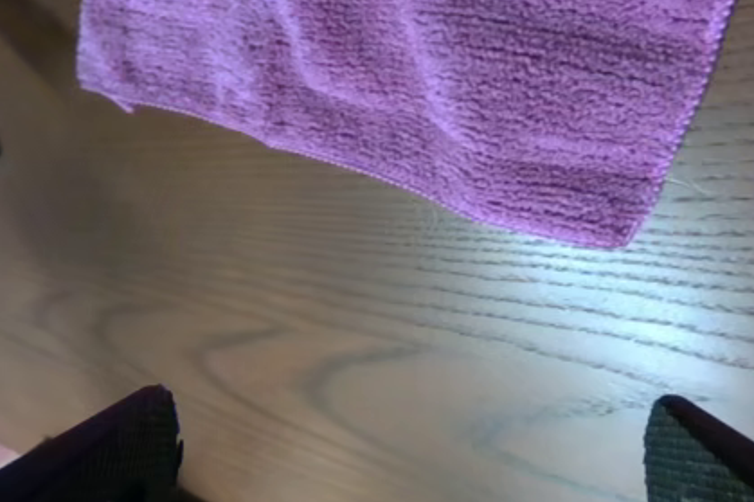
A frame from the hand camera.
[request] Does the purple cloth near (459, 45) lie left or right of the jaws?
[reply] right
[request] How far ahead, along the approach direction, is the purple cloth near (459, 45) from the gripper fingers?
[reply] approximately 108 mm
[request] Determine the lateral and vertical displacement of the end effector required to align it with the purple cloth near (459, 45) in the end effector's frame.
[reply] 15 mm to the right / 47 mm up
